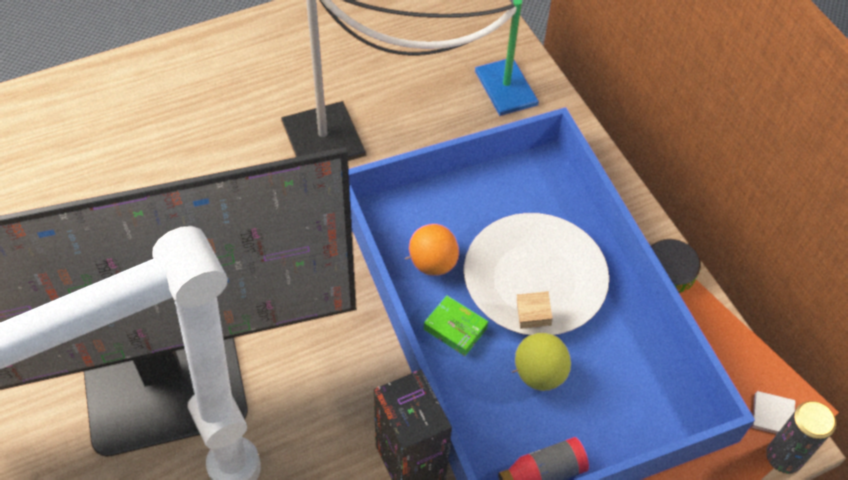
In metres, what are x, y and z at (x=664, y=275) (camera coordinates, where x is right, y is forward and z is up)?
(0.358, 1.534, -0.053)

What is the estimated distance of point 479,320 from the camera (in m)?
1.539

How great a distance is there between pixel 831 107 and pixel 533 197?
480 mm

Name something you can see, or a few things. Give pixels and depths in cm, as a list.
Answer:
- monitor (259,250): 126.5 cm
- box (411,429): 126.9 cm

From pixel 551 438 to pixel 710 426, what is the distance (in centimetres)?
23.1

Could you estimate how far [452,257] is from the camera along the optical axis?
1.562 m

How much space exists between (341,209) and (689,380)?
2.014 feet

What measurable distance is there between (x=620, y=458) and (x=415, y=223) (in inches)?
19.35

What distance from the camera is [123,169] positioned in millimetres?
1713

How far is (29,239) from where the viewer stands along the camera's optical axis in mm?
1129

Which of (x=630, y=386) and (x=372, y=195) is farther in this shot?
(x=372, y=195)

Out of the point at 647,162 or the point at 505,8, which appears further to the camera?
the point at 647,162

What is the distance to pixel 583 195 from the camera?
1.703m

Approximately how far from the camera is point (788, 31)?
1617 millimetres

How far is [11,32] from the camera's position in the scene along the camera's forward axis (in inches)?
107.76

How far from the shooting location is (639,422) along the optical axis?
1.478 m

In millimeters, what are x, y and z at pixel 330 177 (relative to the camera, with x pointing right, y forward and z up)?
(-108, 1184, 72)

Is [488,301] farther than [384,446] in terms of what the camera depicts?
Yes
